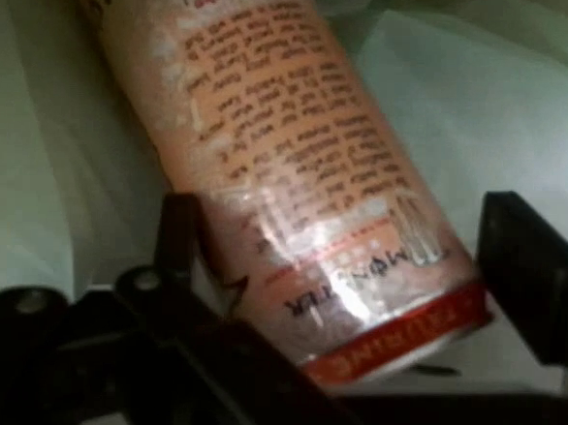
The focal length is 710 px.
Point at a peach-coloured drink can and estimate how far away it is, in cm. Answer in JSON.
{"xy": [335, 251], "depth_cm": 13.6}
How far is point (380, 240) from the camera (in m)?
0.137
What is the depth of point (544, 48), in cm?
19.8
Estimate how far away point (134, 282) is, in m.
0.120
